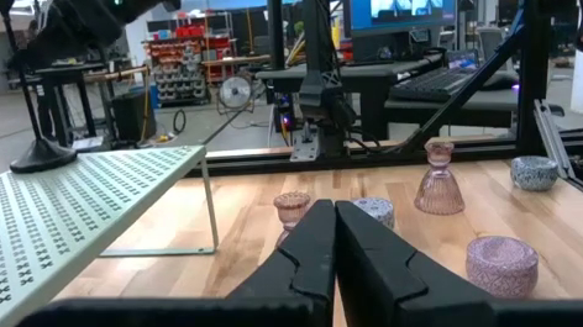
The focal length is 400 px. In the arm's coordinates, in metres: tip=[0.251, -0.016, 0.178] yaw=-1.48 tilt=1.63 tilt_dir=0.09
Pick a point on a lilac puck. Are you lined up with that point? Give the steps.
Lilac puck: pixel (500, 258)
Spot straight below the gripper: below the picture
Gap right in the picture ≈ 0.166 m
Gap up in the picture ≈ 0.232 m
Picture right, in the arm's axes = (cos(yaw), sin(yaw)) = (cos(-1.48), sin(-1.48)) = (0.091, -0.996)
Picture up, in the arm's axes = (-sin(yaw), cos(yaw)) = (0.996, 0.091)
Move = gap right * picture right + gap up * picture up = 0.166 * (0.091, -0.996) + 0.232 * (0.996, 0.091) = (0.246, -0.144) m
New position = tip + move = (0.251, -0.016) + (0.246, -0.144) = (0.497, -0.160) m
Length of the move = sqrt(0.246^2 + (-0.144)^2) = 0.285 m
Lined up (within 0.02 m)? 0.285 >= 0.02, so no
